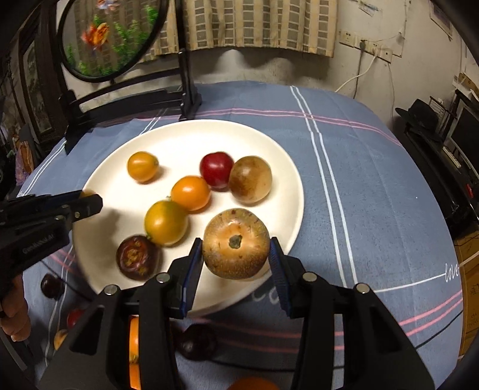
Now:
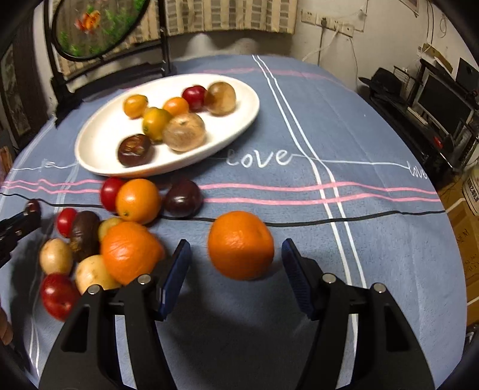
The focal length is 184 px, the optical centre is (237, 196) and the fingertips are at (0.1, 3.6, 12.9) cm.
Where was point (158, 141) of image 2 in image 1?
[167, 246]
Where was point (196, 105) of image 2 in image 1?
[220, 183]
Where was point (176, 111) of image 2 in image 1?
[193, 201]
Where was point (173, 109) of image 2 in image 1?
[189, 196]
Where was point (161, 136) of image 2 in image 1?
[171, 242]
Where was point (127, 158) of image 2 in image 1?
[129, 273]
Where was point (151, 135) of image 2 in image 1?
[158, 242]
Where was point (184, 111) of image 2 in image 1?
[204, 201]
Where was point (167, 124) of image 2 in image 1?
[178, 226]
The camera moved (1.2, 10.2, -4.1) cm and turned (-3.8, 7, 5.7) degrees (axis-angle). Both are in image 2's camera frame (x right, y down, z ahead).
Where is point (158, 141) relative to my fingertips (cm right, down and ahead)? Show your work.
Same point in image 1: (167, 246)
Lens distortion: too large to triangulate
Estimated depth ≈ 19.1 cm
Right of the camera ≈ -9.0 cm
Down from the camera ≈ -6.3 cm
From the fingertips = (right, down, depth) - fingertips = (-9.0, -6.3, 19.1) - (0.1, 3.6, 12.9) = (-9.1, -9.9, 6.2) cm
Would closing now pinch that exact spot? no
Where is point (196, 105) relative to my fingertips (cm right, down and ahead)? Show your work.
Same point in image 1: (220, 183)
Lens distortion: too large to triangulate
Estimated depth ≈ 22.0 cm
Right of the camera ≈ -5.4 cm
Down from the camera ≈ -12.0 cm
From the fingertips = (right, down, depth) - fingertips = (-5.4, -12.0, 22.0) - (0.1, 3.6, 12.9) = (-5.5, -15.6, 9.1) cm
Would closing now pinch that exact spot? no
